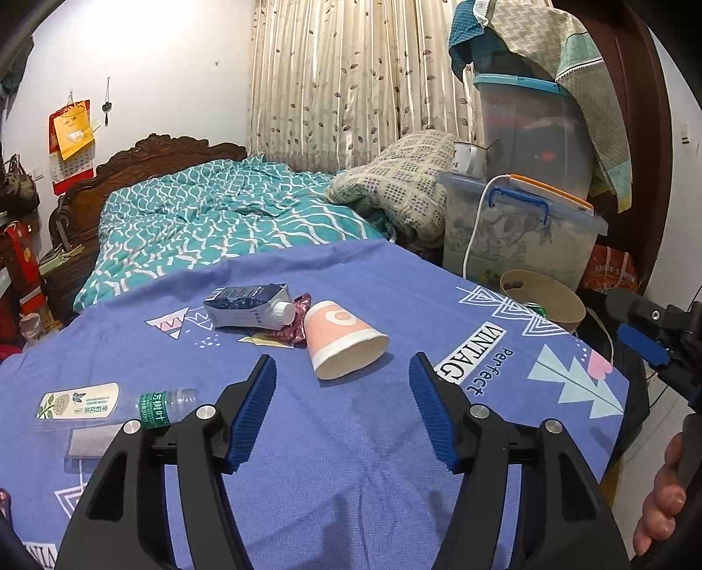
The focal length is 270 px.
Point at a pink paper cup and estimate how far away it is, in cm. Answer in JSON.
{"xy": [342, 345], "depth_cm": 27.1}
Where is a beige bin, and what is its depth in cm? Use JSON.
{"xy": [564, 307], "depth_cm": 47.5}
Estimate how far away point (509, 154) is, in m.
0.53
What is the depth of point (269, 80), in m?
1.68
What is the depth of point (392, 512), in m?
0.15
